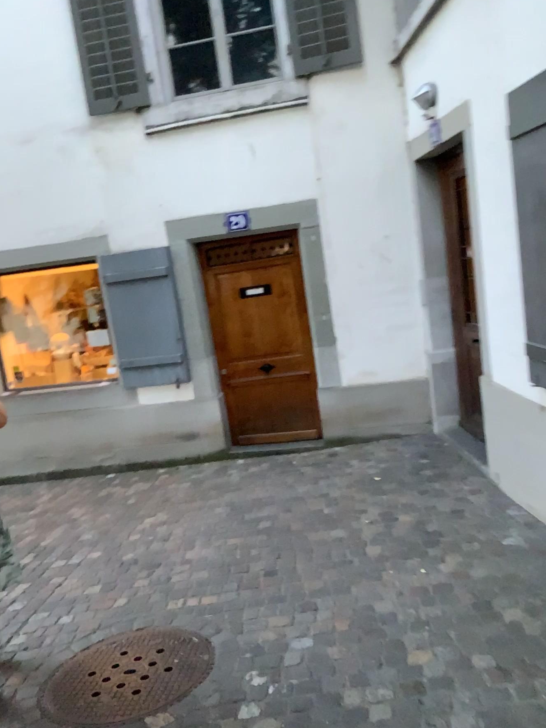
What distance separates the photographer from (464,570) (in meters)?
3.16

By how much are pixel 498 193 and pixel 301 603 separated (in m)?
2.33

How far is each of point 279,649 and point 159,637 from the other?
62 cm

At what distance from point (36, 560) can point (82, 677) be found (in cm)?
168

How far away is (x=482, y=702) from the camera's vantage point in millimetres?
2196

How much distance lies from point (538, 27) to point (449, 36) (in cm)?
132

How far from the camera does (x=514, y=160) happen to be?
3.25 meters

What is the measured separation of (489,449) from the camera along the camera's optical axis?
434 centimetres

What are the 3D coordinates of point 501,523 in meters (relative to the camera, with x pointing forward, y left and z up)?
(3.62, -1.26, -0.88)

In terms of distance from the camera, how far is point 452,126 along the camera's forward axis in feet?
13.8

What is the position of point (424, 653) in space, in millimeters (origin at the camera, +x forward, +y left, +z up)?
(2538, -583, -1111)

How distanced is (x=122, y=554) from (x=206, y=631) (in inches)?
50.6

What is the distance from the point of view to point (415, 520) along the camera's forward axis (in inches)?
152

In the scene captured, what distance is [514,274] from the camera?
3.51m

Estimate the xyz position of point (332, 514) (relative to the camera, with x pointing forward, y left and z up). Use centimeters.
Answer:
(421, -38, -96)

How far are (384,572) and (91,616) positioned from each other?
150cm

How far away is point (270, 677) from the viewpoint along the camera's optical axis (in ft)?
8.40

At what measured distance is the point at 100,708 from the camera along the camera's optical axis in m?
2.57
